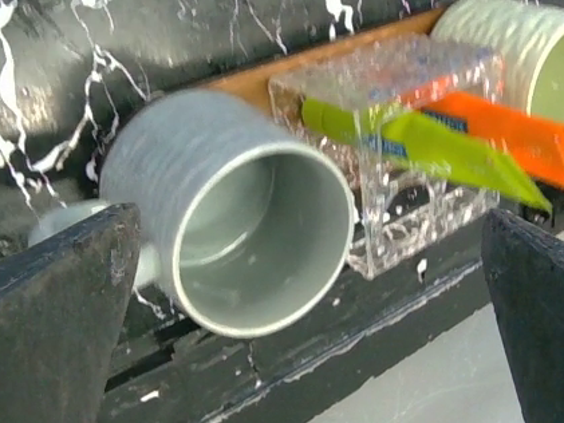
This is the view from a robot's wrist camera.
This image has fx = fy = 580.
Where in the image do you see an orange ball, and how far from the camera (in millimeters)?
I don't see any orange ball in this image.
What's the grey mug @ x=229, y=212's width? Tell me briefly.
Side to side, the width of the grey mug @ x=229, y=212 is about 81 mm.
